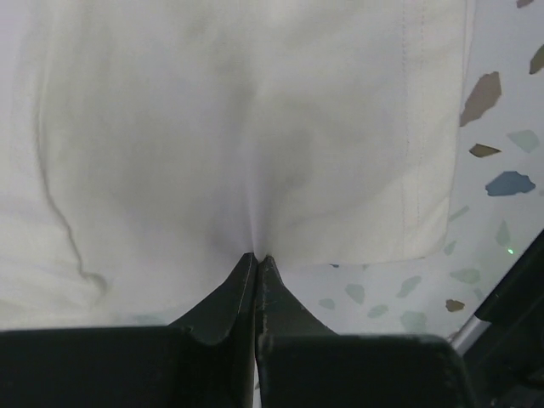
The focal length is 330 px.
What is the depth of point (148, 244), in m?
0.154
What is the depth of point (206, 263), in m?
0.160
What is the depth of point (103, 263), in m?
0.158
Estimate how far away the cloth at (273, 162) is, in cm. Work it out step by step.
Real span ≈ 17.0 cm
Opposite edges: (35, 162), (453, 162)
Apparent span = 453 - 35 = 418 px
Depth = focal length · real span / apparent span = 330 · 17.0 / 418 = 13.4 cm
